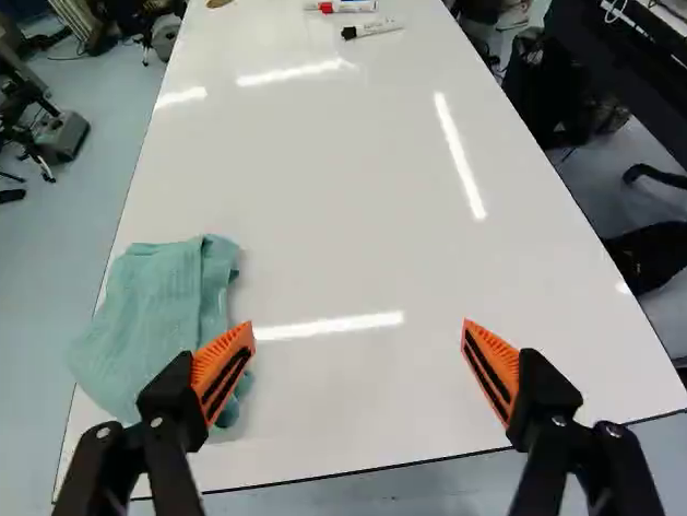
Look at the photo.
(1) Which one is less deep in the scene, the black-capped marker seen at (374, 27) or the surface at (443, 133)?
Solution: the surface at (443, 133)
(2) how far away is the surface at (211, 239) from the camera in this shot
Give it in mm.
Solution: 302 mm
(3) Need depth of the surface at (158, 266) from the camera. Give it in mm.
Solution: 296 mm
